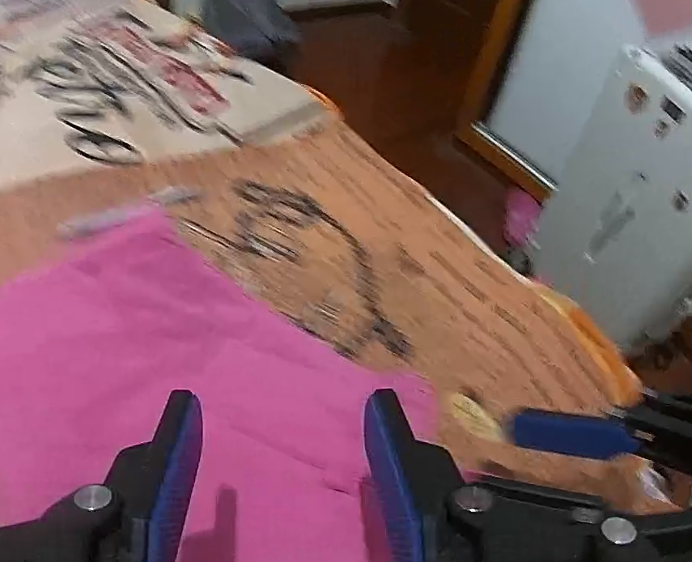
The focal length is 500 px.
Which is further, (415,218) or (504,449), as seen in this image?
(415,218)

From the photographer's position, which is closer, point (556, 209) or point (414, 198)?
point (414, 198)

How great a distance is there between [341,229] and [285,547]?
273 millimetres

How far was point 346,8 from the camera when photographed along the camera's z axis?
208.2 cm

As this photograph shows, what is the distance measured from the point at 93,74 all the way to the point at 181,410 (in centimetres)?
45.5

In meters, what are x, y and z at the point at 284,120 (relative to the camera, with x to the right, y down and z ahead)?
(-0.061, -0.166, 0.492)

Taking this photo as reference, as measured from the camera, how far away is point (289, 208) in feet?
1.332

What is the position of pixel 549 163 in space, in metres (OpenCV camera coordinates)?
(0.583, -0.325, 1.300)

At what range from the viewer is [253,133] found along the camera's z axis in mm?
461

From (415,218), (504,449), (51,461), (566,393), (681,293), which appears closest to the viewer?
(51,461)

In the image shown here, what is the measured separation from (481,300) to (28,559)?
0.352 meters

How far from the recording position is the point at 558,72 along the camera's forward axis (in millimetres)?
1147

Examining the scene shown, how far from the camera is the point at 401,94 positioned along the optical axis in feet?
5.540

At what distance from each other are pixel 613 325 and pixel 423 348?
0.758m

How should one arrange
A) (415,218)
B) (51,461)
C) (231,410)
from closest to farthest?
(51,461)
(231,410)
(415,218)

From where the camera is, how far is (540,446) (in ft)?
0.640

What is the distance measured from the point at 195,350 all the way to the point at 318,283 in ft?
0.442

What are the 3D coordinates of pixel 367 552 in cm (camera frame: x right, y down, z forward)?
(1.1, 10.2, 16.9)

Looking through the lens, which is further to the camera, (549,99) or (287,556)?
(549,99)

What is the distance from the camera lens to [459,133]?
145.8 cm

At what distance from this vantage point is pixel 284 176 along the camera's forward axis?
1.423 feet

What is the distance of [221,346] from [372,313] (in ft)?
0.411

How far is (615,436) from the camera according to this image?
0.176 meters
